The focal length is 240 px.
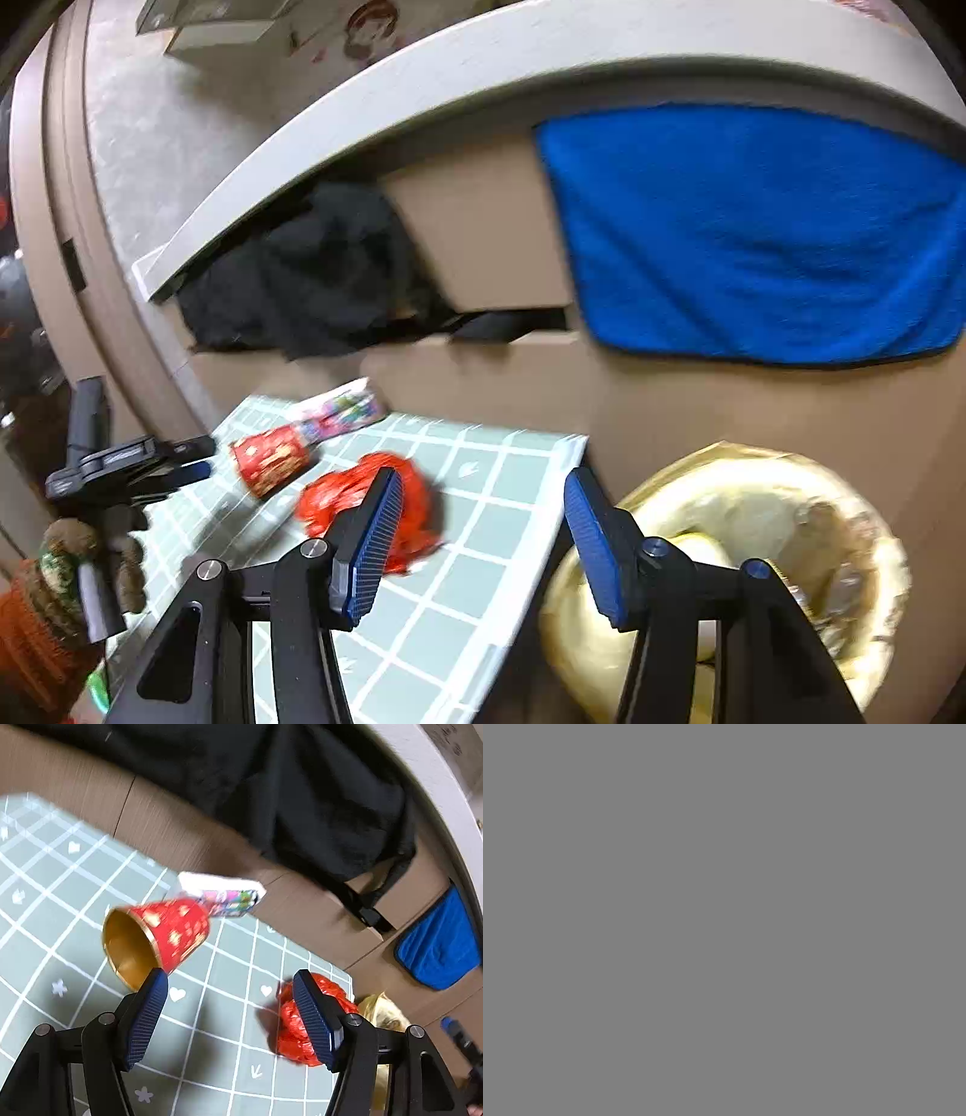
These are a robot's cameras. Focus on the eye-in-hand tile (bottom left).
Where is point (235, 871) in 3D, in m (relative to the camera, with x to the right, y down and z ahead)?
(-0.008, -0.061, 0.295)

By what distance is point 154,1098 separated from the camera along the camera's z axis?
0.430 ft

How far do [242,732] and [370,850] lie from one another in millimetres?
191

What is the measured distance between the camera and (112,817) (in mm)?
251

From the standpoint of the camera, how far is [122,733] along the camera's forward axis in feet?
0.55

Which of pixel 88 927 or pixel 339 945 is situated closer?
pixel 88 927

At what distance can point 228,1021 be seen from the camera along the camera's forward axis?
0.705 ft

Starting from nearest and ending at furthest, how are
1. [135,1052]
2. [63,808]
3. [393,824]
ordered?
[135,1052]
[393,824]
[63,808]

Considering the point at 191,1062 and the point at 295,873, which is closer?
the point at 191,1062

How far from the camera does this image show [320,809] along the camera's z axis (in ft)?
0.73

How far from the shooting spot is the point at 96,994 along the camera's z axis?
15.7 centimetres

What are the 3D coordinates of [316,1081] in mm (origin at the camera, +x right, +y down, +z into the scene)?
(90, 190, 218)

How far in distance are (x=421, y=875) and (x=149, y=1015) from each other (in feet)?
1.19

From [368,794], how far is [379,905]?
0.558ft

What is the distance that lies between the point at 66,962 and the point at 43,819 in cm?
21.3

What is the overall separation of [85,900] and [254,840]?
0.18 m

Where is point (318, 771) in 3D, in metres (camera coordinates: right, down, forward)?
(0.080, -0.149, 0.193)

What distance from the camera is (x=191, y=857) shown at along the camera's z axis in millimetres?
285

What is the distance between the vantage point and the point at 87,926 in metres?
0.18

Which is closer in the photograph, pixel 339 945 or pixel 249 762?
pixel 249 762

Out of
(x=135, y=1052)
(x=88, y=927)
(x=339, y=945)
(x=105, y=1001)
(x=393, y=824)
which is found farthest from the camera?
(x=339, y=945)

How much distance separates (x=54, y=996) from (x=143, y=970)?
0.278 feet

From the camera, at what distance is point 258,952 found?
0.973ft
